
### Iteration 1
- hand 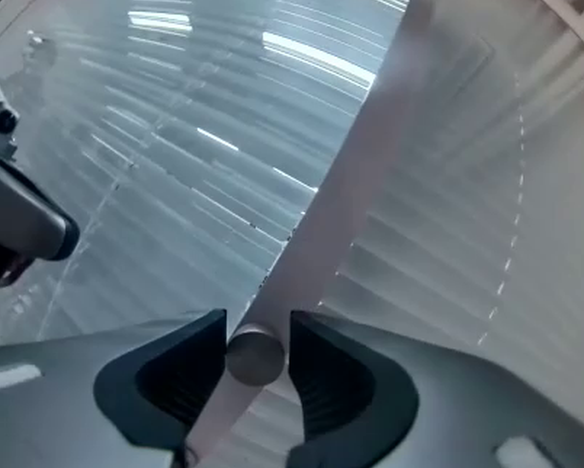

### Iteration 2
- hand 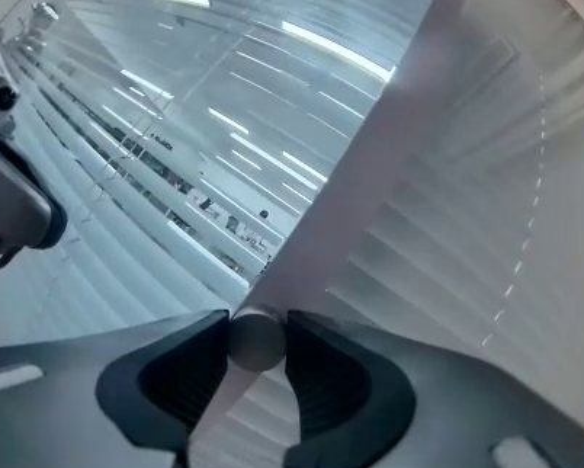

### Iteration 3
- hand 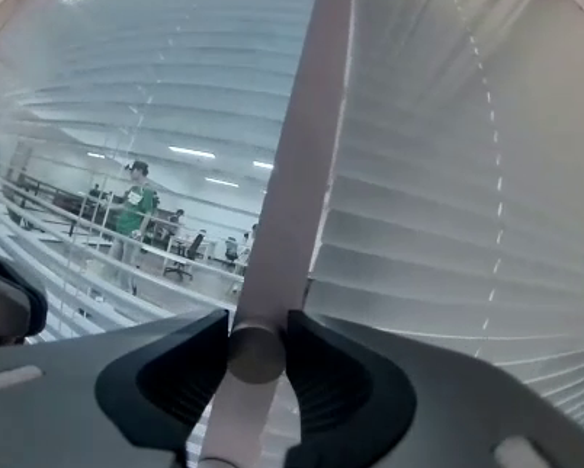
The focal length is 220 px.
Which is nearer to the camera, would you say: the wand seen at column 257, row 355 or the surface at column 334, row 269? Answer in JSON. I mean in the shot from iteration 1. {"estimate": "wand seen at column 257, row 355"}
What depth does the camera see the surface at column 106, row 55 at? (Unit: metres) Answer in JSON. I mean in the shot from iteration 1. {"estimate_m": 0.169}
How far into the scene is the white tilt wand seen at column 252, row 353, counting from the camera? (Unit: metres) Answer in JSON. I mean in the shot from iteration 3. {"estimate_m": 0.106}
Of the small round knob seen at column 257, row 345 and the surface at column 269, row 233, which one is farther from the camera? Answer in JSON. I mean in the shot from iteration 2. {"estimate": "surface at column 269, row 233"}
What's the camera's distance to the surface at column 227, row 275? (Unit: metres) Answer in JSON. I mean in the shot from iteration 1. {"estimate_m": 0.154}
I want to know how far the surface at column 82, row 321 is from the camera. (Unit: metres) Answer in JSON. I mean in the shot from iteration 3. {"estimate_m": 0.143}
